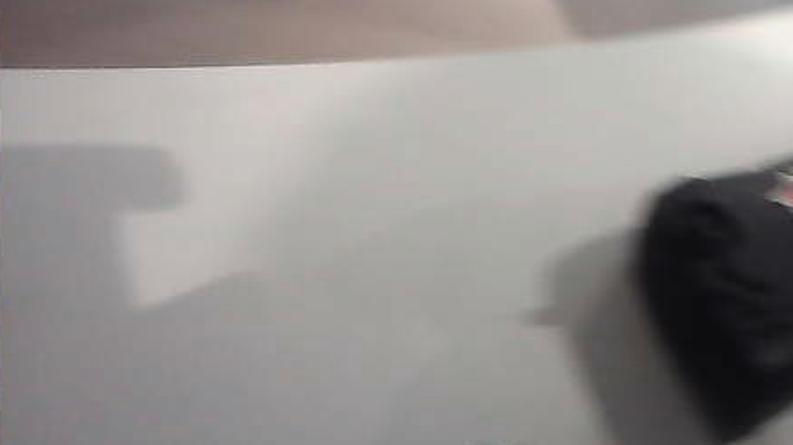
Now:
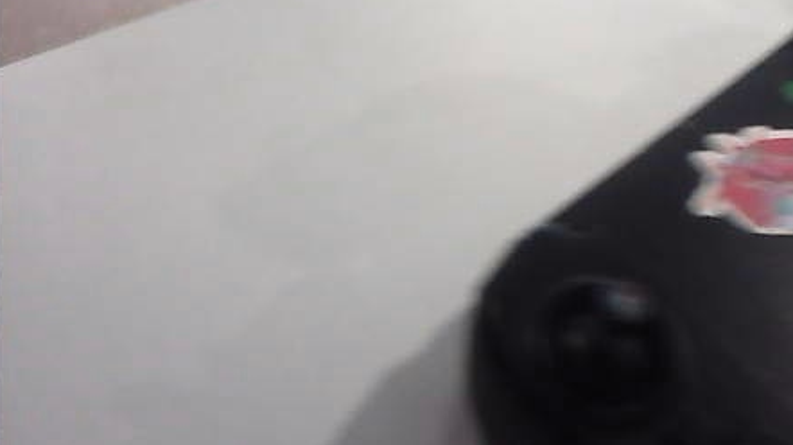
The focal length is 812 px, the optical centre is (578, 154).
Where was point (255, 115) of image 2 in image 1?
[566, 113]
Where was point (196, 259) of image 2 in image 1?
[528, 163]
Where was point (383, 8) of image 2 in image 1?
[641, 80]
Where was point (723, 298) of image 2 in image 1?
[775, 238]
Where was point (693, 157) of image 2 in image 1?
[779, 174]
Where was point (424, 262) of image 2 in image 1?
[629, 196]
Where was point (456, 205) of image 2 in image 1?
[652, 177]
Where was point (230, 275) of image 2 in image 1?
[540, 174]
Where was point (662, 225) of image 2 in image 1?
[754, 200]
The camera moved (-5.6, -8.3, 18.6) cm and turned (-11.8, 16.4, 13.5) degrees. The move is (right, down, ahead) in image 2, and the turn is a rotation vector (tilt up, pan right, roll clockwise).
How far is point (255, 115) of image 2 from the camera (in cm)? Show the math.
Same point in image 1: (566, 113)
Lens distortion: small
With the camera's turn undone = (566, 113) rotated by (11.8, -16.4, -13.5) degrees = (292, -31)
Parallax in y = -31 - 115 = -146 px
Pixels from centre = -31 - 154 = -185 px
Depth = (focal length * move down - pixels from centre * move ahead) / parallax = (812 * (-8.3) - (-185) * 18.6) / (-146) = (-6739.6 - (-3441)) / (-146) = -3298.6 / (-146) = 22.6 cm
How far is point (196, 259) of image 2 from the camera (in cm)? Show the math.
Same point in image 1: (528, 163)
Lens distortion: small
With the camera's turn undone = (528, 163) rotated by (11.8, -16.4, -13.5) degrees = (265, 31)
Parallax in y = 31 - 259 = -228 px
Pixels from centre = 31 - 154 = -123 px
Depth = (focal length * move down - pixels from centre * move ahead) / parallax = (812 * (-8.3) - (-123) * 18.6) / (-228) = (-6739.6 - (-2287.8)) / (-228) = -4451.8 / (-228) = 19.5 cm
